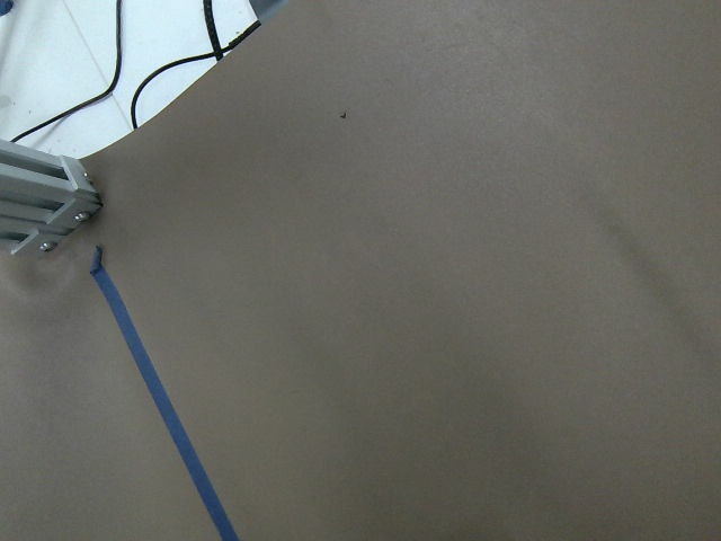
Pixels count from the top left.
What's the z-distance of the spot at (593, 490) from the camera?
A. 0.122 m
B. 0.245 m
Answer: B
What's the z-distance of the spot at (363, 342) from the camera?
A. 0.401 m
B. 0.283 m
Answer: B
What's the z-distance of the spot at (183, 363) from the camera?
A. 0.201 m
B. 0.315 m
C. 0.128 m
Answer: B
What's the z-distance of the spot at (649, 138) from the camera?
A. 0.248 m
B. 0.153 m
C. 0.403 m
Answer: A
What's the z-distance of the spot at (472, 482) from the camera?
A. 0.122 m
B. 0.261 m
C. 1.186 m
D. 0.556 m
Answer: B
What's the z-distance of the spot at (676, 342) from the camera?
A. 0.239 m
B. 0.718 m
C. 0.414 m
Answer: A
